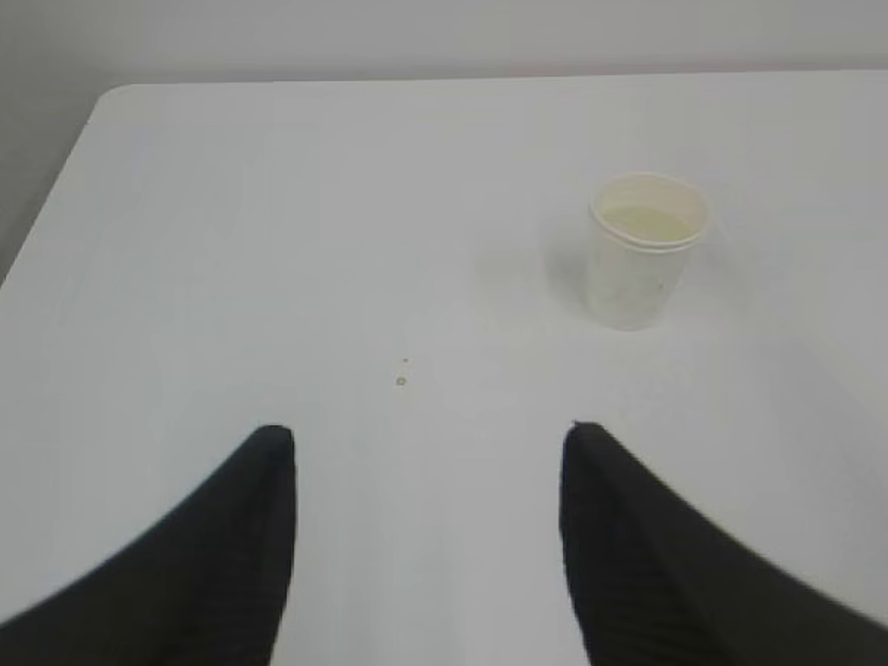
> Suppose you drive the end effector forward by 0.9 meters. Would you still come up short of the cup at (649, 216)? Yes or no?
no
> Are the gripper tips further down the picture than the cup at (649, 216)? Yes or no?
yes
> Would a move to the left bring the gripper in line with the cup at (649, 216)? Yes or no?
no
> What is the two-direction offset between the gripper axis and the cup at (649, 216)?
right 0.155 meters; down 0.060 meters
